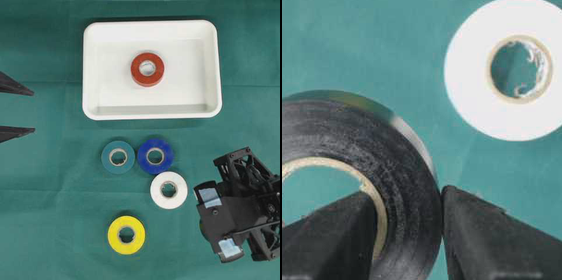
The surface at (327,36) is how far from the camera, in m? A rough figure will do.
0.32
Where along the depth axis is the surface at (554,269), counting from the camera, in m? A rough figure will do.
0.09
Give me the depth of the surface at (561,154). Measure in m. A rough figure will do.
0.34
Could you check if the surface at (471,91) is closer to the camera than 0.17 m?
No
